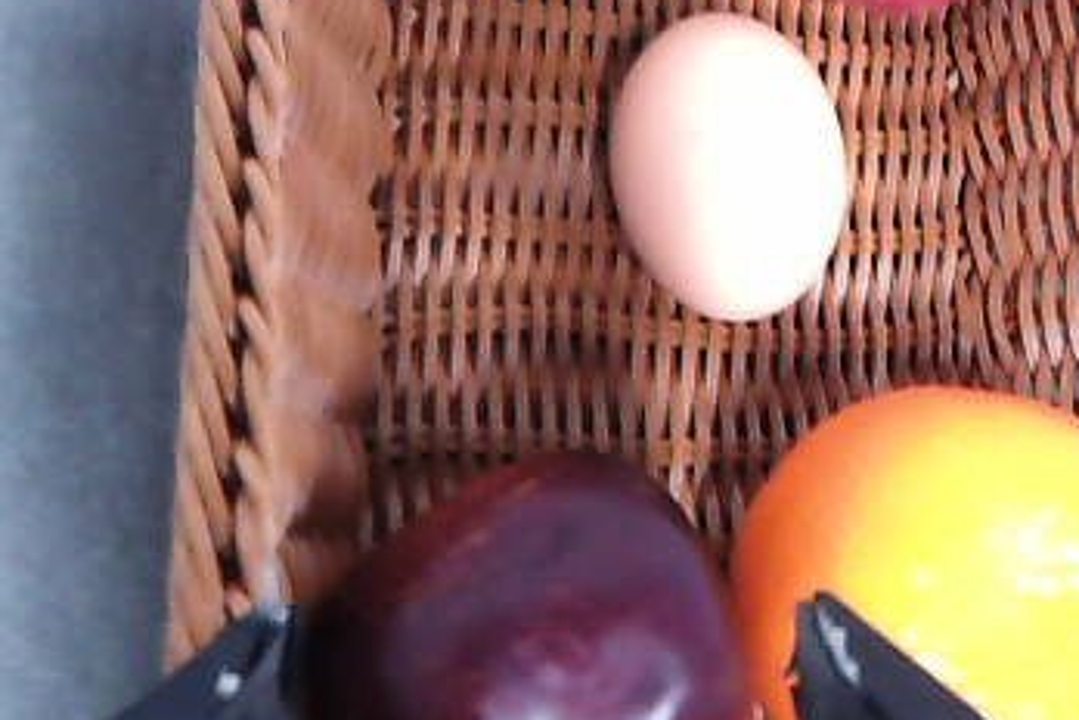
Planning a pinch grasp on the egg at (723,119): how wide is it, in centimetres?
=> 4 cm wide.
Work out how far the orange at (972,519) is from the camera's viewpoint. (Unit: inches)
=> Around 9 in.
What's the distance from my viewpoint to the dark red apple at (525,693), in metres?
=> The dark red apple at (525,693) sits about 0.20 m away.
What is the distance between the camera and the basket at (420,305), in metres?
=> Estimated at 0.27 m.
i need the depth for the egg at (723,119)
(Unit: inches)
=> Close to 10 in.
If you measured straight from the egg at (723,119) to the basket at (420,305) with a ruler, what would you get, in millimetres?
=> roughly 68 mm
